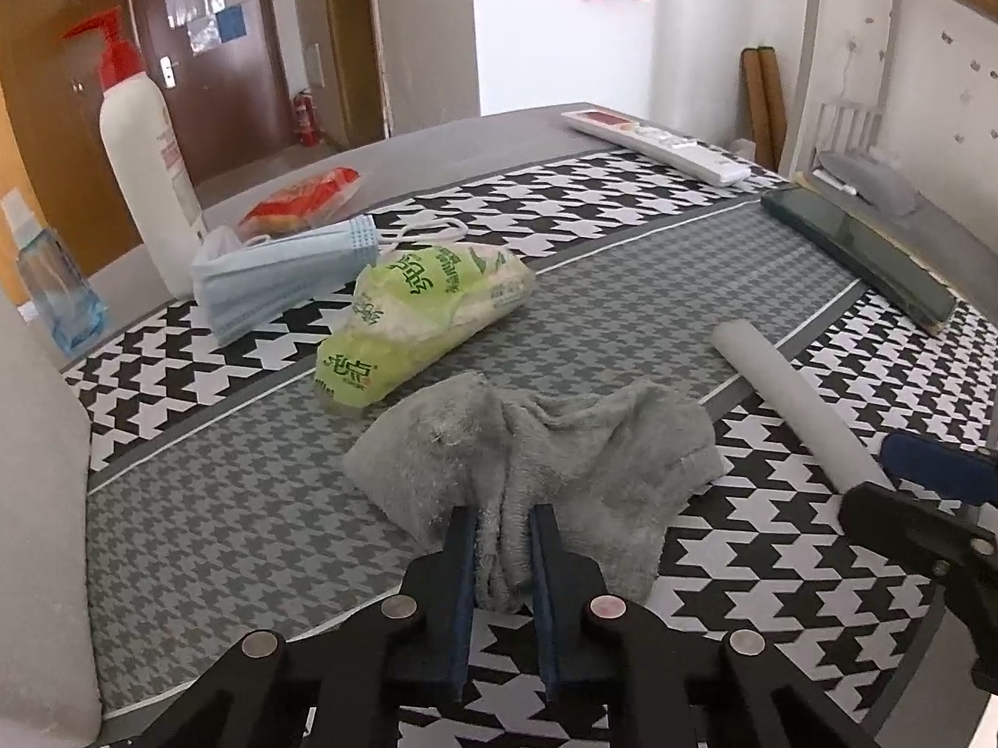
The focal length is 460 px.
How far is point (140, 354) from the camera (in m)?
0.20
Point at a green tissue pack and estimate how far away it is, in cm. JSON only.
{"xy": [424, 324], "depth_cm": 14.6}
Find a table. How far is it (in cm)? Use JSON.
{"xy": [201, 538], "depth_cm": 13.1}
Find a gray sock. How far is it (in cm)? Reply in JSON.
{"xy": [535, 464], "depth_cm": 12.4}
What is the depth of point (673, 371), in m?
0.17
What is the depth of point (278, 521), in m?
0.14
